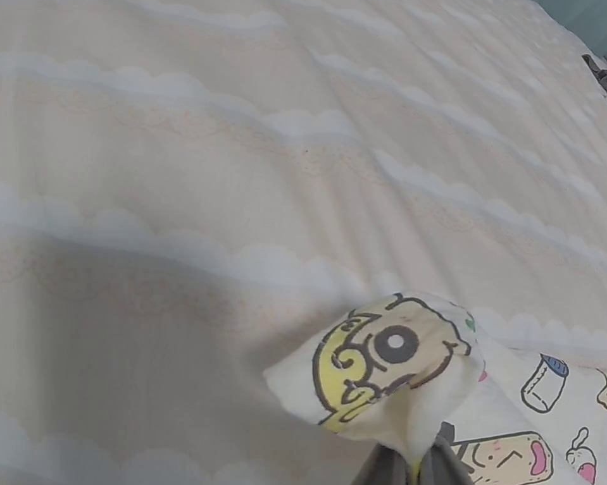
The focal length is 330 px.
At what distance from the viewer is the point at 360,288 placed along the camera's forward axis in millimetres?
131

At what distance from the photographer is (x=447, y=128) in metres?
0.200

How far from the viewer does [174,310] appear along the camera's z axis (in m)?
0.114

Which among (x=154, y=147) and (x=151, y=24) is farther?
(x=151, y=24)

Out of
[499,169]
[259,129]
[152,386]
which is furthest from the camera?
[499,169]

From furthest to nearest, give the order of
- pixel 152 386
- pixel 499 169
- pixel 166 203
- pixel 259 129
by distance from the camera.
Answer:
pixel 499 169 → pixel 259 129 → pixel 166 203 → pixel 152 386

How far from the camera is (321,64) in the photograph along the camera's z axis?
0.635 feet

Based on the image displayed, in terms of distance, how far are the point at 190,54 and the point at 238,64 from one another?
0.027m

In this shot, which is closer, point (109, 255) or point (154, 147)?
point (109, 255)

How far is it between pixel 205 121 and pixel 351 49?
0.407ft

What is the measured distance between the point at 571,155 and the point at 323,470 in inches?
13.83

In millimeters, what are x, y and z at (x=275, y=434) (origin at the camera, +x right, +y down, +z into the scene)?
(-13, 63, 101)

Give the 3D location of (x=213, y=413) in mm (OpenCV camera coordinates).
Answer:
(-32, 54, 101)

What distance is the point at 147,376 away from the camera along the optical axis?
0.335 feet

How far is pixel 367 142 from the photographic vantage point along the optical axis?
0.170 meters

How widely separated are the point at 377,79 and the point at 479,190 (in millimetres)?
100

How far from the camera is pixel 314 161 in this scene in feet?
0.507

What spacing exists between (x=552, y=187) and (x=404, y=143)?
0.146 m

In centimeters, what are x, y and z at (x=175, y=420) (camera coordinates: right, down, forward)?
(-4.3, 5.4, 9.8)

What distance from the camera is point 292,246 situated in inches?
5.24

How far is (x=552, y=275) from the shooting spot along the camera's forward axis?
167 mm

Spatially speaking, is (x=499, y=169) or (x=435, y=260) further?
(x=499, y=169)

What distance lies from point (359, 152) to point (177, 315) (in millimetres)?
112
